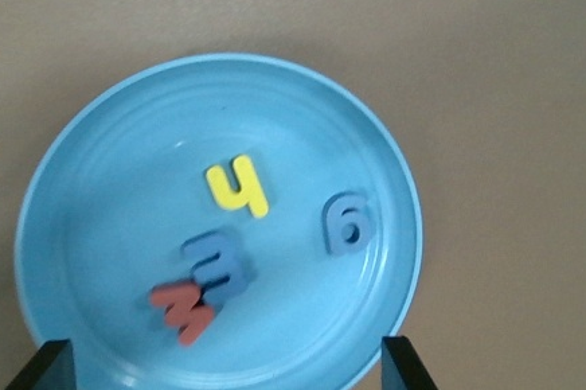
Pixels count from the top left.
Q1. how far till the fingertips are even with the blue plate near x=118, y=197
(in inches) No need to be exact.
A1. Approx. 4 inches.

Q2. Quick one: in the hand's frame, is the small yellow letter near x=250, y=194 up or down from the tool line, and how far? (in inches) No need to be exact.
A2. Up by 1 inch.

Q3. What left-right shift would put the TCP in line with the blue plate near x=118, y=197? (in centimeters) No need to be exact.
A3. Left by 6 centimeters.

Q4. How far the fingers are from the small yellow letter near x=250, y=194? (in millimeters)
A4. Approx. 112 millimeters.

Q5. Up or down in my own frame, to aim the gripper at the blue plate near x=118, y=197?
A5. Go up.

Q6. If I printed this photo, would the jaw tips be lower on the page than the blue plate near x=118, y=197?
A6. Yes.

